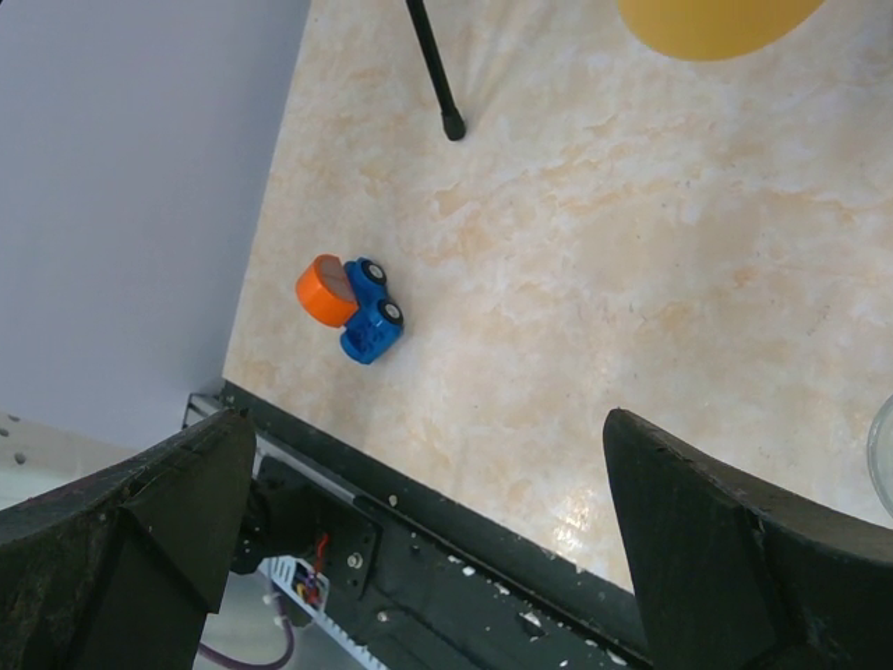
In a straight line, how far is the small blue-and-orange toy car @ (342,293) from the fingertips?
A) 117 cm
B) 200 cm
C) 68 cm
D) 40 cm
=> D)
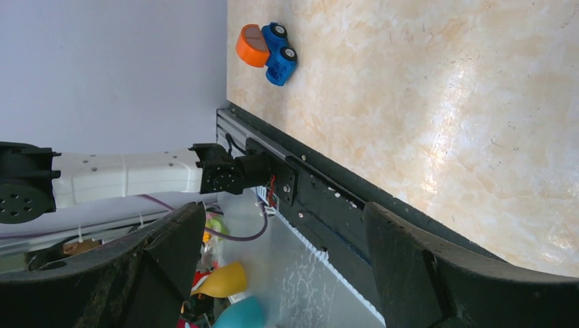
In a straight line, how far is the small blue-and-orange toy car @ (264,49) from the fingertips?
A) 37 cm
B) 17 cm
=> A)
